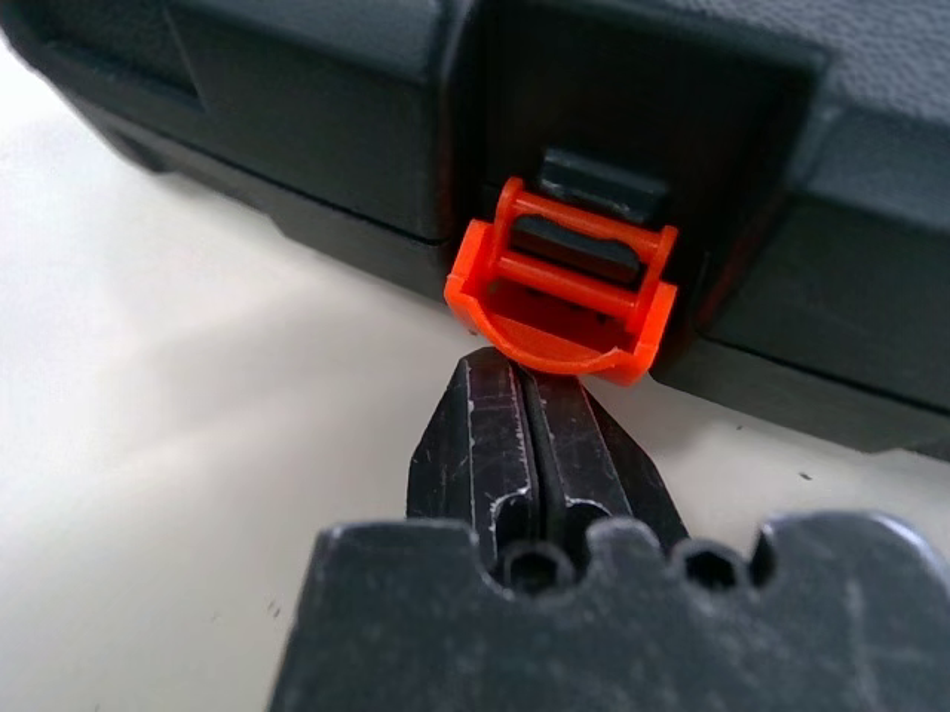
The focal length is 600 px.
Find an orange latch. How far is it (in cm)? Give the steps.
Position in the image: (490, 285)
Endpoints: (459, 252), (667, 318)
Apparent size = sqrt((667 - 459)^2 + (318 - 252)^2) = 218 px
Physical size: about 2.7 cm
Distance = focal length * physical size / apparent size = 600 * 2.7 / 218 = 7.4 cm
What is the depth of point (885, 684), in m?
0.042
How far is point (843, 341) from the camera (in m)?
0.070
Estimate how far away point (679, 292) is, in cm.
8.4
